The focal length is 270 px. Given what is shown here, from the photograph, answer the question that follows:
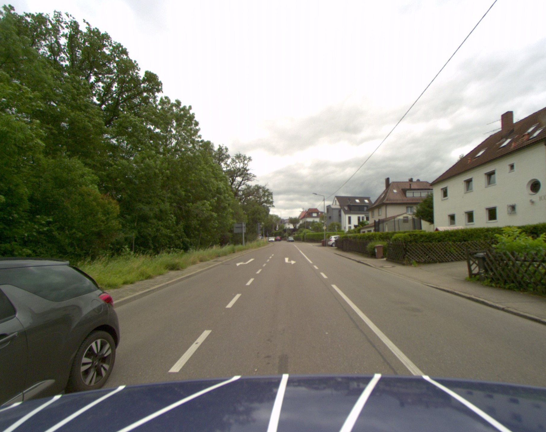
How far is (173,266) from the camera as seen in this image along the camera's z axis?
13.2 metres

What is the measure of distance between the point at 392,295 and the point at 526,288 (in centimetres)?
307

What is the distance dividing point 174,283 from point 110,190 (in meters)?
15.6

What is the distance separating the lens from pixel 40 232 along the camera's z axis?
12.2 meters

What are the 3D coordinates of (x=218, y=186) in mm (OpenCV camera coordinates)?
(-5849, -3129, 30464)

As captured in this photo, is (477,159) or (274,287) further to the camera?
(477,159)

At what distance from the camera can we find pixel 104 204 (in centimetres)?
1466

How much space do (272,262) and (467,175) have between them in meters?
19.3

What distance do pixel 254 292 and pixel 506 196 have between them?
828 inches

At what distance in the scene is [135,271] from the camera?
10467 mm

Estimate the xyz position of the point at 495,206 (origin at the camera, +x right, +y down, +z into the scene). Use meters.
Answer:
(17.14, -0.71, 20.26)

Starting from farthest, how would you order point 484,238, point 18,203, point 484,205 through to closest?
point 484,205 → point 484,238 → point 18,203

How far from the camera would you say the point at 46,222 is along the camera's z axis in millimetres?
12338

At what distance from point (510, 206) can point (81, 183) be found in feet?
88.7

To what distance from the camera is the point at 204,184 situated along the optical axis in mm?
26993

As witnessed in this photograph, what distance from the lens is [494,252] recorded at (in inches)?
329

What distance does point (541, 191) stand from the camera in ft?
54.1

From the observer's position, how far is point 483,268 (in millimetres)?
7882

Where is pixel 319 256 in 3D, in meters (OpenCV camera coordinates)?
(3.75, 3.32, 21.45)

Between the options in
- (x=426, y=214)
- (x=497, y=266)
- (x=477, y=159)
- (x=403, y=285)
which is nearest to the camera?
(x=497, y=266)

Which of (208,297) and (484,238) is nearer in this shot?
(208,297)

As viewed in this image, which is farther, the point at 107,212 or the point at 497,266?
the point at 107,212

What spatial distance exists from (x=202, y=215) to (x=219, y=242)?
49.8ft
